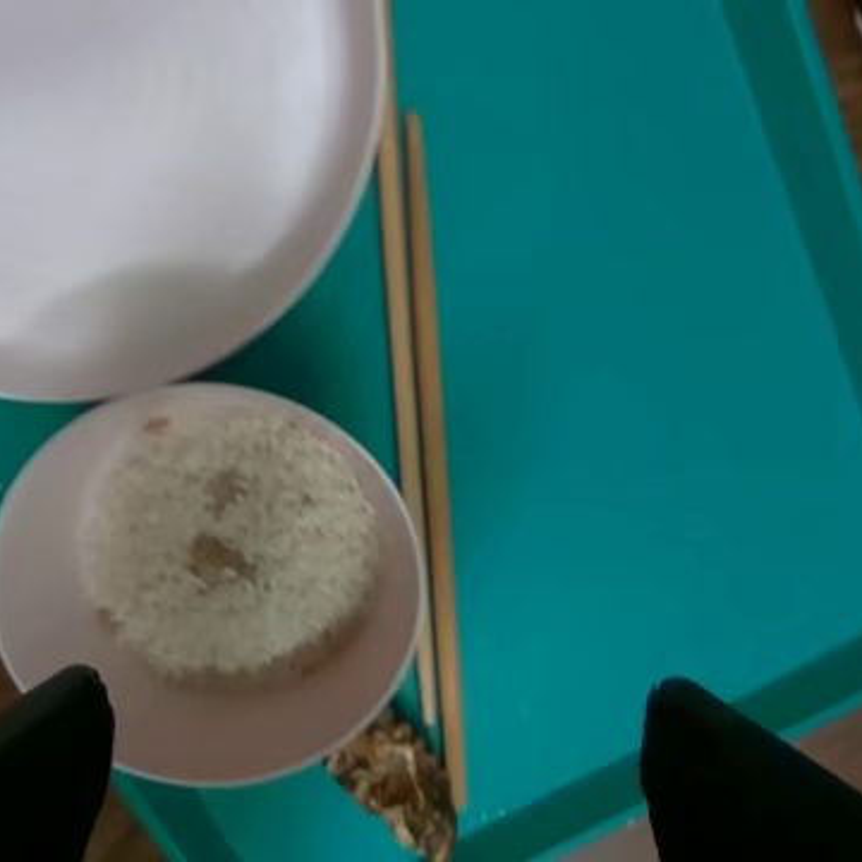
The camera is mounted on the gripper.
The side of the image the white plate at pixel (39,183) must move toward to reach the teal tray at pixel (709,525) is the right.
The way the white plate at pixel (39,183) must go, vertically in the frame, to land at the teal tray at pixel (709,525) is down.
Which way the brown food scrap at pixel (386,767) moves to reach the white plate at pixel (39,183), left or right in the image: left.
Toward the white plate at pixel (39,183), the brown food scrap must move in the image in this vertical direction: up.
